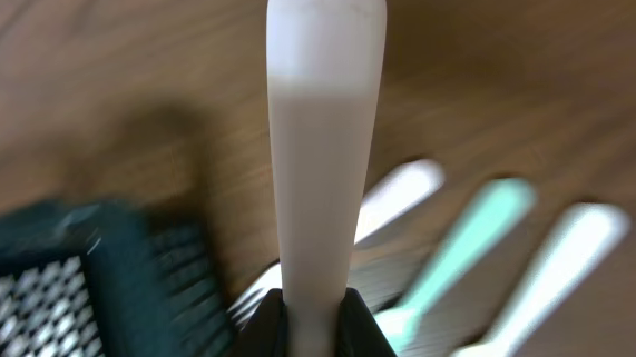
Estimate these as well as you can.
[request] Camera-to-surface at (191, 128) range in centimetres?
[reply] about 26.2 cm
[request] Give me the depth of the surface at (38, 146). I need it in centimetres.
[reply] about 28.9 cm
[request] In this photo, does the surface at (33, 57) lie less than 46 cm from the point the shot was taken from? Reply YES or NO.
[reply] YES
[request] Depth reading at the surface at (457, 276) in centimetres?
[reply] about 22.7 cm
[request] Quick one: depth of the surface at (426, 351) in centimetres?
[reply] about 23.1 cm
[request] the depth at the surface at (216, 219) in centimetres?
[reply] about 25.9 cm
